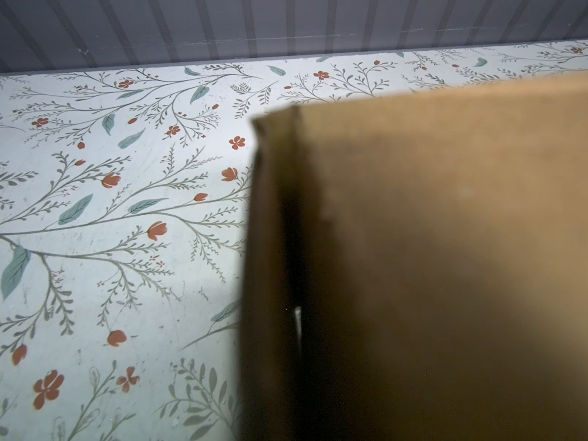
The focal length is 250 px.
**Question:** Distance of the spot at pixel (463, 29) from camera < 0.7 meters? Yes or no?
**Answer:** Yes.

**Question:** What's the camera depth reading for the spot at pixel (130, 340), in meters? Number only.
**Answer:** 0.163

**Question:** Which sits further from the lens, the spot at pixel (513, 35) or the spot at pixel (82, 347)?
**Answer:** spot at pixel (513, 35)

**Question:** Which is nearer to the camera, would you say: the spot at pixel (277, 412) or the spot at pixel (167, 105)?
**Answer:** spot at pixel (277, 412)

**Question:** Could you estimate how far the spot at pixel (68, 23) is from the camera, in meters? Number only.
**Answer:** 0.325

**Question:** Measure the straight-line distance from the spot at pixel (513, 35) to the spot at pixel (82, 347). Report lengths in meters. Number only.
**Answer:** 0.633

